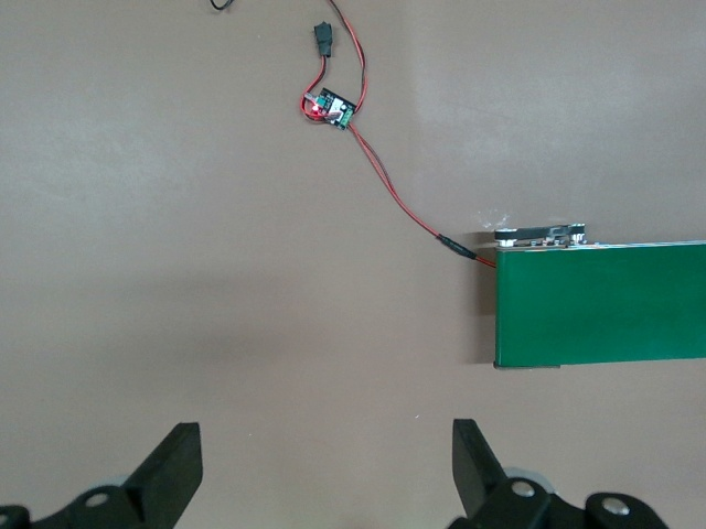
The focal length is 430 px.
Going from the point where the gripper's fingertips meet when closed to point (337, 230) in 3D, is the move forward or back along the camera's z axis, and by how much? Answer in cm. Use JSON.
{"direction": "forward", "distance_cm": 42.0}

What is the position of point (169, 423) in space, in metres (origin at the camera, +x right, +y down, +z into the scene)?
(-0.280, 0.232, 0.636)

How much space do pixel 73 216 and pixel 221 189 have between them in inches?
8.28

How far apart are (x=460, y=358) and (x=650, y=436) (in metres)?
0.315

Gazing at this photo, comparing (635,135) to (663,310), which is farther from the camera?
(635,135)

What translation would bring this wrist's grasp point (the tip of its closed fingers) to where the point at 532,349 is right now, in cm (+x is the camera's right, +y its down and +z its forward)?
(23.2, 3.9, 37.2)

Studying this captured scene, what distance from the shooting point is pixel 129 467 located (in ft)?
2.132

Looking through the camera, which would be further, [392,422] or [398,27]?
[392,422]

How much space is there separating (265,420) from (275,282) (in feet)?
0.691

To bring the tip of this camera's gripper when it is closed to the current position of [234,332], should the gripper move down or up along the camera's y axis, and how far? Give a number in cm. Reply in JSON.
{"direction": "down", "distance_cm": 2.8}

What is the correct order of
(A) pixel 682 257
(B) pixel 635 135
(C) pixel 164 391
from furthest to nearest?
(C) pixel 164 391 → (B) pixel 635 135 → (A) pixel 682 257

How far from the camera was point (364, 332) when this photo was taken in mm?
609

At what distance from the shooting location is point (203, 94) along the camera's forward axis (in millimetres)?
554

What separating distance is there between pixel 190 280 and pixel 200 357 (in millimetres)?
114

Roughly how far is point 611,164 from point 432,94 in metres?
0.257

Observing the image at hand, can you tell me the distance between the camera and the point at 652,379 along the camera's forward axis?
0.618 m

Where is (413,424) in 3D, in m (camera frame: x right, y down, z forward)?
(0.084, 0.231, 0.633)

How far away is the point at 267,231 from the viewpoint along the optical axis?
58.5 centimetres

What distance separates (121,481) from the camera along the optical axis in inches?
25.71

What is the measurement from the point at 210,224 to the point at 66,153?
211 mm

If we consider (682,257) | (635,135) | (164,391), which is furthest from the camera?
(164,391)

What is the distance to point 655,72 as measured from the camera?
544 millimetres

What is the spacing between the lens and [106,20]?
1.768ft

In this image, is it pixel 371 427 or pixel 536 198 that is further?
pixel 371 427

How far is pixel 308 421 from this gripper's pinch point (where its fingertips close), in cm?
50.1

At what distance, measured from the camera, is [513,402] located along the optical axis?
24.62 inches

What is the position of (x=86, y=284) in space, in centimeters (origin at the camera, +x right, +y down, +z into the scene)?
(-38.2, 2.2, 60.0)
